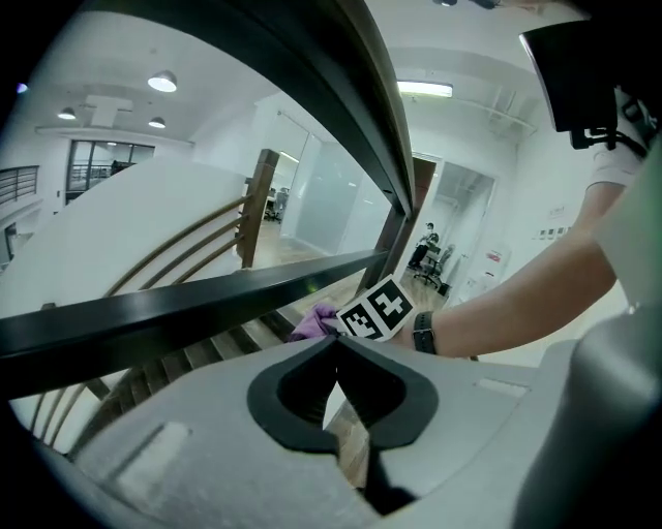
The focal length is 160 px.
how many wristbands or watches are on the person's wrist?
just one
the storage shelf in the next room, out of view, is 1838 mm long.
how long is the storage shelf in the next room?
1838 mm
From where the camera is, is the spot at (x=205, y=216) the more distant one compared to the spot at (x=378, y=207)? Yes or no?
no
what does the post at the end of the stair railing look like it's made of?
it looks like it's made of wood.
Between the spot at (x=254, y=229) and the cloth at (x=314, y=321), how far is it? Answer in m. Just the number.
1.47
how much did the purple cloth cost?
i can't tell its price from a photo.
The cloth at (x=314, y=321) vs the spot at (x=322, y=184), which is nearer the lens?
cloth at (x=314, y=321)
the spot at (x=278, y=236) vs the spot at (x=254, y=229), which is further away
spot at (x=278, y=236)
